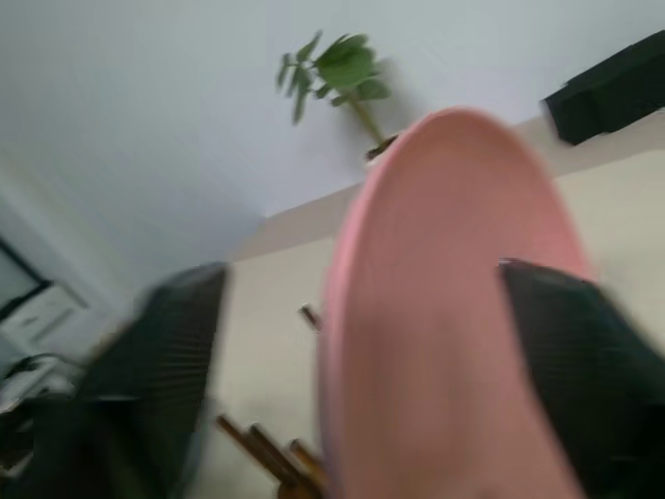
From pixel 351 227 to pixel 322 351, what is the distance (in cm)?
3.0

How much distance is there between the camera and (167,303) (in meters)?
0.07

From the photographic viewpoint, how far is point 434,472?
10.1 centimetres

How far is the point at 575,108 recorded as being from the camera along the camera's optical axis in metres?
0.48

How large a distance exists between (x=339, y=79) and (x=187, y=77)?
16.49 inches

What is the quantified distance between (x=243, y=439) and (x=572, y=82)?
0.54 meters

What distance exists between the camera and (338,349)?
85 millimetres

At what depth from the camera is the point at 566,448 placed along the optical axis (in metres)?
0.07

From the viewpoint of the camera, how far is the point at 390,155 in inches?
4.48

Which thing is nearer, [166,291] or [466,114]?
[166,291]

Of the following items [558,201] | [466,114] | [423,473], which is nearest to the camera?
[423,473]

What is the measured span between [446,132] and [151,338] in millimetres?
119

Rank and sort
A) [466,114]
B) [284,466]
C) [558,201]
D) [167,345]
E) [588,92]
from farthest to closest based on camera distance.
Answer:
[588,92], [284,466], [558,201], [466,114], [167,345]

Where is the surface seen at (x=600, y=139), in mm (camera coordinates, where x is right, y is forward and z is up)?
(320, 476, 129)

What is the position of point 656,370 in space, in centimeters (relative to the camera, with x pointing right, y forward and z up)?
(4.9, 6.1, -1.8)

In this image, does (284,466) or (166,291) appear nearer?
(166,291)

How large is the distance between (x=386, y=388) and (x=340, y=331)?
2.5 cm

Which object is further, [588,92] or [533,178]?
[588,92]

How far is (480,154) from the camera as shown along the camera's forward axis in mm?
164

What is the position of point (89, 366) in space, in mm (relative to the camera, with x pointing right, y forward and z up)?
(-36, 62, -18)

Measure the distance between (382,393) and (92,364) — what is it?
64 millimetres

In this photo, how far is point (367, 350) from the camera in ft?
0.32

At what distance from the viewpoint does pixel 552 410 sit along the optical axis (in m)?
0.08
